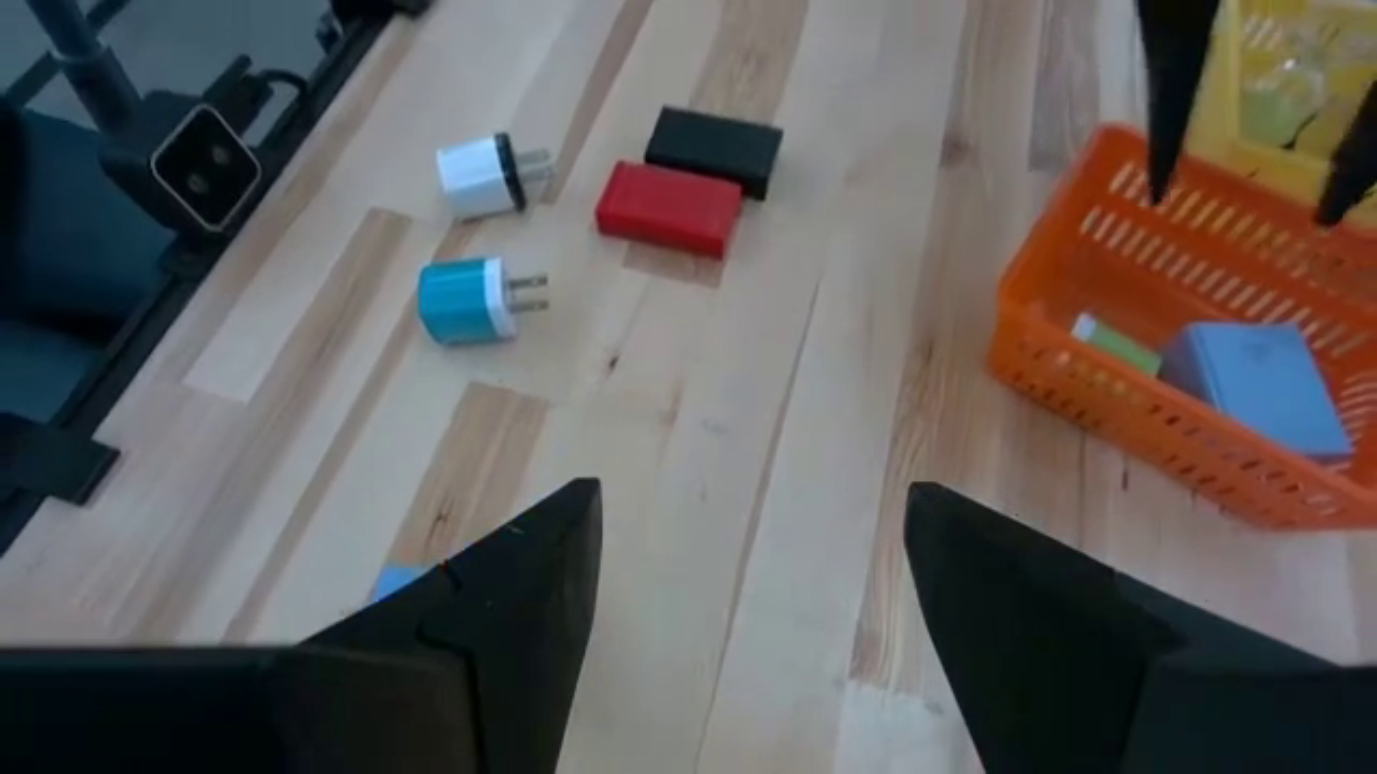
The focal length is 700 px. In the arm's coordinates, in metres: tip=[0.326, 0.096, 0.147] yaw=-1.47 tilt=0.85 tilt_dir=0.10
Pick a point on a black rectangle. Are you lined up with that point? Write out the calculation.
Black rectangle: at (715, 147)
Going straight down, the gripper lands at: (716, 655)
Offset right in the image ~ 0.001 m
Offset up in the image ~ 0.230 m
Image right, in the arm's axes = (cos(yaw), sin(yaw)) = (cos(-1.47), sin(-1.47)) = (0.101, -0.995)
Image up, in the arm's axes = (-sin(yaw), cos(yaw)) = (0.995, 0.101)
Move = offset right * image right + offset up * image up = 0.001 * (0.101, -0.995) + 0.230 * (0.995, 0.101) = (0.229, 0.022) m
New position = tip + move = (0.326, 0.096) + (0.229, 0.022) = (0.555, 0.118) m
Length of the move = sqrt(0.229**2 + 0.022**2) = 0.230 m
Lined up (within 0.02 m)? 0.230 >= 0.02, so no
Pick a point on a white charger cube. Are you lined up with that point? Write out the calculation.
White charger cube: at (476, 175)
Going straight down, the gripper lands at: (716, 655)
Offset right in the image ~ -0.108 m
Offset up in the image ~ 0.202 m
Image right, in the arm's axes = (cos(yaw), sin(yaw)) = (cos(-1.47), sin(-1.47)) = (0.101, -0.995)
Image up, in the arm's axes = (-sin(yaw), cos(yaw)) = (0.995, 0.101)
Move = offset right * image right + offset up * image up = -0.108 * (0.101, -0.995) + 0.202 * (0.995, 0.101) = (0.190, 0.128) m
New position = tip + move = (0.326, 0.096) + (0.190, 0.128) = (0.516, 0.224) m
Length of the move = sqrt(0.190**2 + 0.128**2) = 0.229 m
Lined up (within 0.02 m)? 0.229 >= 0.02, so no
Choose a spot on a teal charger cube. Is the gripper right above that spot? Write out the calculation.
Teal charger cube: at (463, 299)
Going straight down, the gripper lands at: (716, 655)
Offset right in the image ~ -0.103 m
Offset up in the image ~ 0.133 m
Image right, in the arm's axes = (cos(yaw), sin(yaw)) = (cos(-1.47), sin(-1.47)) = (0.101, -0.995)
Image up, in the arm's axes = (-sin(yaw), cos(yaw)) = (0.995, 0.101)
Move = offset right * image right + offset up * image up = -0.103 * (0.101, -0.995) + 0.133 * (0.995, 0.101) = (0.122, 0.116) m
New position = tip + move = (0.326, 0.096) + (0.122, 0.116) = (0.448, 0.212) m
Length of the move = sqrt(0.122**2 + 0.116**2) = 0.168 m
Lined up (within 0.02 m)? 0.168 >= 0.02, so no
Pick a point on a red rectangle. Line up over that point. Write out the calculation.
Red rectangle: at (670, 209)
Going straight down, the gripper lands at: (716, 655)
Offset right in the image ~ -0.020 m
Offset up in the image ~ 0.190 m
Image right, in the arm's axes = (cos(yaw), sin(yaw)) = (cos(-1.47), sin(-1.47)) = (0.101, -0.995)
Image up, in the arm's axes = (-sin(yaw), cos(yaw)) = (0.995, 0.101)
Move = offset right * image right + offset up * image up = -0.020 * (0.101, -0.995) + 0.190 * (0.995, 0.101) = (0.187, 0.039) m
New position = tip + move = (0.326, 0.096) + (0.187, 0.039) = (0.513, 0.135) m
Length of the move = sqrt(0.187**2 + 0.039**2) = 0.191 m
Lined up to begin with (within 0.02 m)? 0.191 >= 0.02, so no
